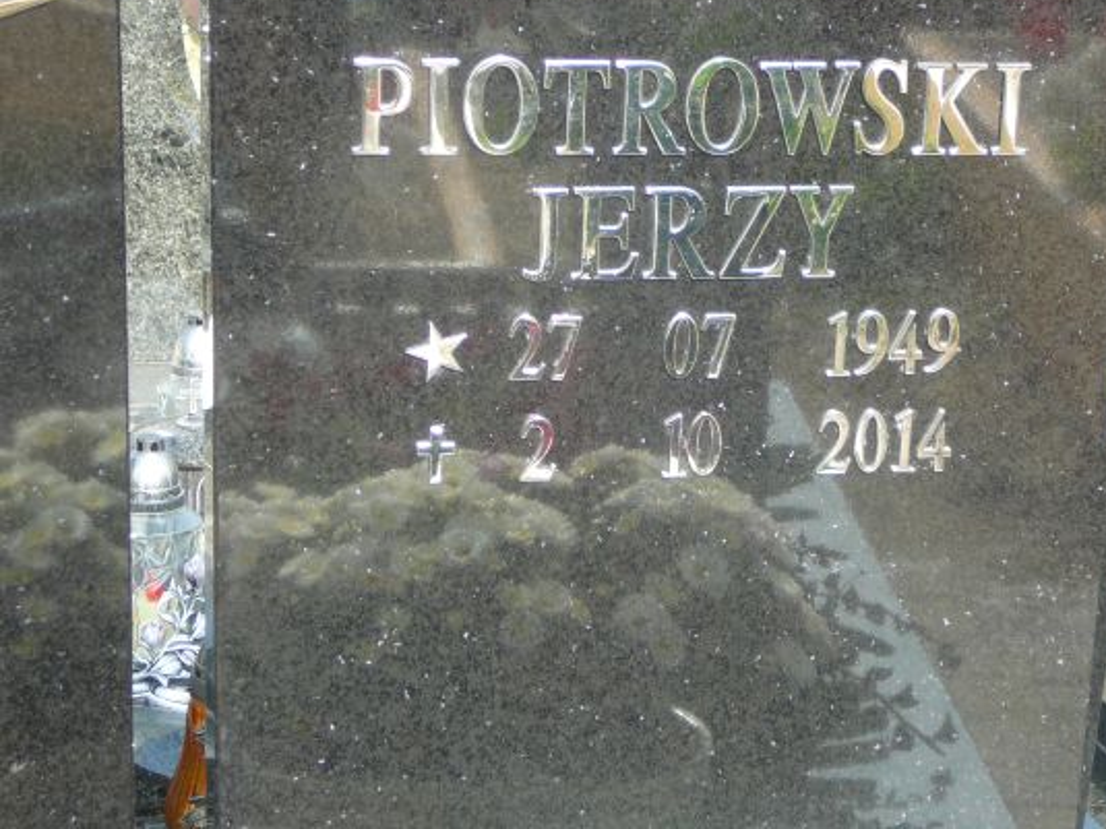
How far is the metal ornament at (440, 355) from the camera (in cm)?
200.0
